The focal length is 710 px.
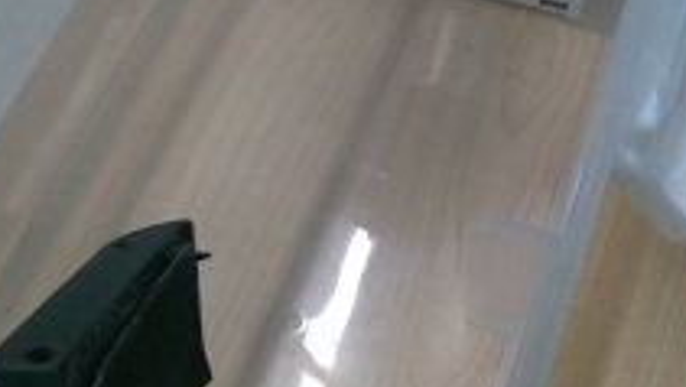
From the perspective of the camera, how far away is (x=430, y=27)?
267 millimetres

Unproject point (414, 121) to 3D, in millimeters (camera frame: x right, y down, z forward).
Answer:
(26, -25, 253)

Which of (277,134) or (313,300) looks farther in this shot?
(277,134)

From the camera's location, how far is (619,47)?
148mm

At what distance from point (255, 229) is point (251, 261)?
0.039ft

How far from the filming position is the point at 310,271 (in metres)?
0.238

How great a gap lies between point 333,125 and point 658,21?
131 mm

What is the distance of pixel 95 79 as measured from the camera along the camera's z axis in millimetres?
281

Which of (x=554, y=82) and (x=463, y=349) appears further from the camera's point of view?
(x=554, y=82)

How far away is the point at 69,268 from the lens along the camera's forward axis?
0.826 ft

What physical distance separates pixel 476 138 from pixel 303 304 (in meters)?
0.083

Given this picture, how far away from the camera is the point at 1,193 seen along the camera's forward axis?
0.878 ft

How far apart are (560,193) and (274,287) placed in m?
0.101

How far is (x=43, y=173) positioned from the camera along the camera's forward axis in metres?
0.268

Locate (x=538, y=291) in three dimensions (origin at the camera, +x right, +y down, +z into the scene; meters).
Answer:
(0.063, 0.031, 0.223)

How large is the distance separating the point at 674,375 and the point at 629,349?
1.5 centimetres

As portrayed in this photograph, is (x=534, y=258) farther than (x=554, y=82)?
No

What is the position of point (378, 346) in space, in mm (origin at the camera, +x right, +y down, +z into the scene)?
(12, 49, 224)

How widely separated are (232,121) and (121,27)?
0.067 meters

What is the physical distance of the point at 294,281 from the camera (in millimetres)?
237

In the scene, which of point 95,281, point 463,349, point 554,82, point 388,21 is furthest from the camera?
point 388,21

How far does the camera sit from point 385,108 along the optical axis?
25.7cm

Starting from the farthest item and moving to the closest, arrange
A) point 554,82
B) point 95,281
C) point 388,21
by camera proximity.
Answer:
point 388,21 > point 554,82 > point 95,281
